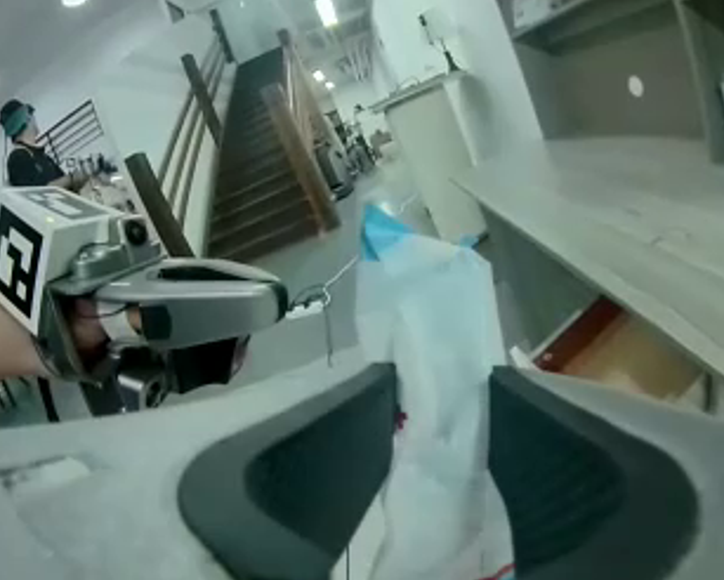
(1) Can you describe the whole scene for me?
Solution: Two dark gripper jaws are at the bottom of a tilted indoor view, with a pale packet between them and another grey gripper device carrying a black-and-white marker off to the left. Behind them is a staircase with brown railings, and a person in a dark top and hat stands at the far left. Pale shelving or furniture fills the right side, and bright lights shine from the ceiling.
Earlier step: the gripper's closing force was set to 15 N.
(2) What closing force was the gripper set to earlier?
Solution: The closing force was set to 15 N.
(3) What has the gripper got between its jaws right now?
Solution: A soft, pale blue-and-white packet
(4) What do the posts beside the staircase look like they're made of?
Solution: They appear to be made of brown wood.
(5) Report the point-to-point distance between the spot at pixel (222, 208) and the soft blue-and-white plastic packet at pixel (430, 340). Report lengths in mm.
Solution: About 3999 mm.
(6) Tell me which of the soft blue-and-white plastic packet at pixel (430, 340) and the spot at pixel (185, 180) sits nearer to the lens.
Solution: Closer: the soft blue-and-white plastic packet at pixel (430, 340)
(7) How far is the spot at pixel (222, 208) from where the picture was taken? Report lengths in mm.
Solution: 3722 mm.
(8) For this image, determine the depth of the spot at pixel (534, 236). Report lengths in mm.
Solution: That's 493 mm.
